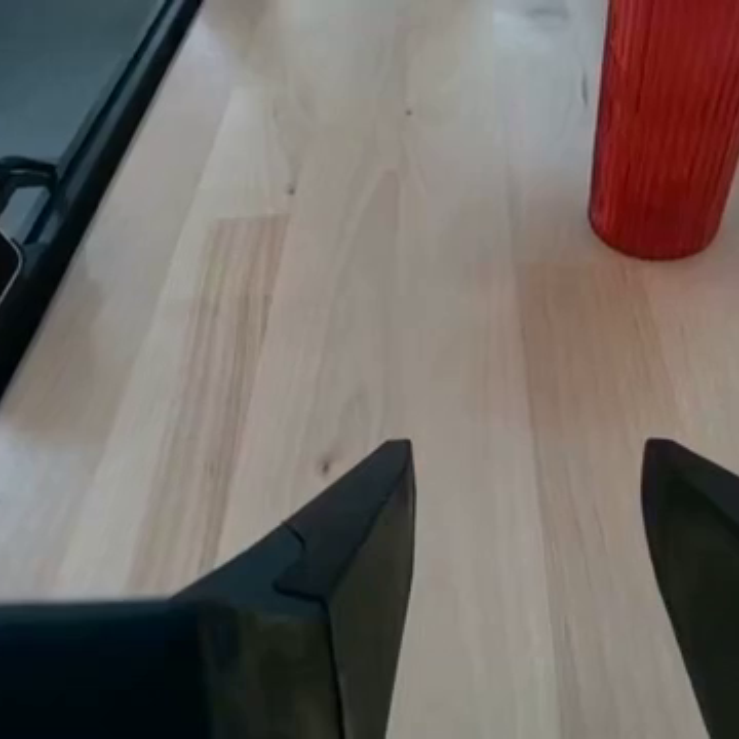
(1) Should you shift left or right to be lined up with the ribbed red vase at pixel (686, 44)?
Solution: right
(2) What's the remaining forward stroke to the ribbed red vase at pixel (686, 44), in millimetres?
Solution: approx. 117 mm
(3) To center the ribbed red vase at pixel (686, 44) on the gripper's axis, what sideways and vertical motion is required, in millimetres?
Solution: right: 56 mm and up: 76 mm
